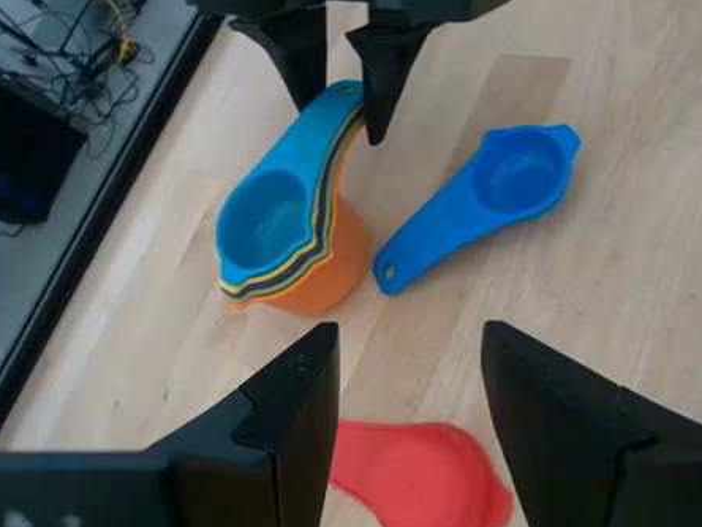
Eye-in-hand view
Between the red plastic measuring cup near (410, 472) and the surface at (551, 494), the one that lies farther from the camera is the red plastic measuring cup near (410, 472).
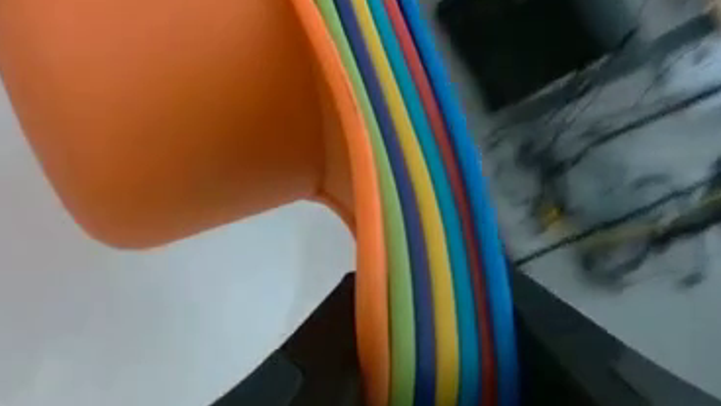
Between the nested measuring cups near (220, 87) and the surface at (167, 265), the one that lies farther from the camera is the surface at (167, 265).
